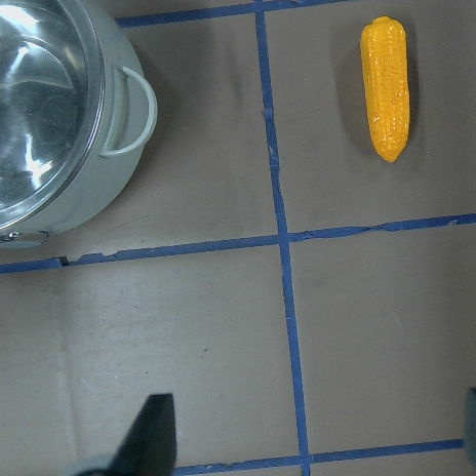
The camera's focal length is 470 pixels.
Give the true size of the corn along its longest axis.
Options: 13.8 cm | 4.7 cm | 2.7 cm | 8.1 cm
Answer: 13.8 cm
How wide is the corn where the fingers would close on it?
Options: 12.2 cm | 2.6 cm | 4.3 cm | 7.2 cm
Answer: 4.3 cm
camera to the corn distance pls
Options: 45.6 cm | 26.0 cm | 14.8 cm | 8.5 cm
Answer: 45.6 cm
